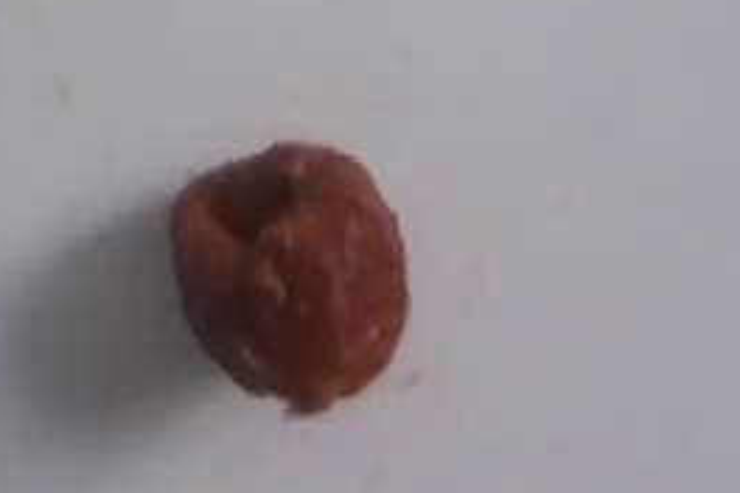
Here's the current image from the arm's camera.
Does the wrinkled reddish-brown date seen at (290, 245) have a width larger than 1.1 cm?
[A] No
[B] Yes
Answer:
B
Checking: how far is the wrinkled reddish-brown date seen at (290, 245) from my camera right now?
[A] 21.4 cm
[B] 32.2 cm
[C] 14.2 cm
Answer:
C
